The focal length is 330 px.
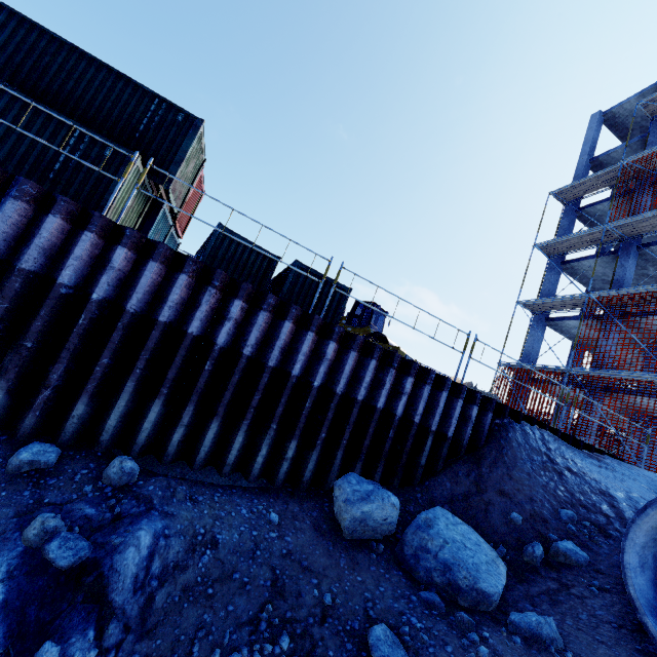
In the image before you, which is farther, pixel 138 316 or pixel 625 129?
pixel 625 129

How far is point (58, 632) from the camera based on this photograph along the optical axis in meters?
3.13

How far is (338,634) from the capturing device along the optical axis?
12.1ft

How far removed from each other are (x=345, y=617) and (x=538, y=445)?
20.8ft

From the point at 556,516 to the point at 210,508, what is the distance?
6368mm

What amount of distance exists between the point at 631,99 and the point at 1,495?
34448 mm

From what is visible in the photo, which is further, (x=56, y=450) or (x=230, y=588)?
(x=56, y=450)

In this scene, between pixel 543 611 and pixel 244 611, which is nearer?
pixel 244 611

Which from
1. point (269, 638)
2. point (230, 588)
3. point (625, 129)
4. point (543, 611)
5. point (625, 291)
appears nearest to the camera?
point (269, 638)

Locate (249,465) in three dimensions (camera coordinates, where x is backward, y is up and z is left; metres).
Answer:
(-6.02, -2.51, 1.44)

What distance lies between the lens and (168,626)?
343cm

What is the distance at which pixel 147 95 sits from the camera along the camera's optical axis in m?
10.1

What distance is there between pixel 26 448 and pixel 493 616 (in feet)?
21.9

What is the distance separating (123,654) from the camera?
3143 millimetres

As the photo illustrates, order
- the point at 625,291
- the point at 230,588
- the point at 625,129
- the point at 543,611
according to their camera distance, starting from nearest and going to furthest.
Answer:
the point at 230,588 → the point at 543,611 → the point at 625,291 → the point at 625,129

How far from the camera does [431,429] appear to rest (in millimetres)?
7391

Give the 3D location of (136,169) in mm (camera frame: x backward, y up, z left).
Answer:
(-9062, 4375, 5310)

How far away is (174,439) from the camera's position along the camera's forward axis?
5.54 metres

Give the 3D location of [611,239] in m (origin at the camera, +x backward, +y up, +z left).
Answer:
(-18.03, 4.87, -15.52)

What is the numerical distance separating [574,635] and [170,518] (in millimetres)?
5275

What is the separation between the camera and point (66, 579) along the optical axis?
3.48 meters

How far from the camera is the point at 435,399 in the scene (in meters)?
7.54

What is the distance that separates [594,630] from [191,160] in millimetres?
14516
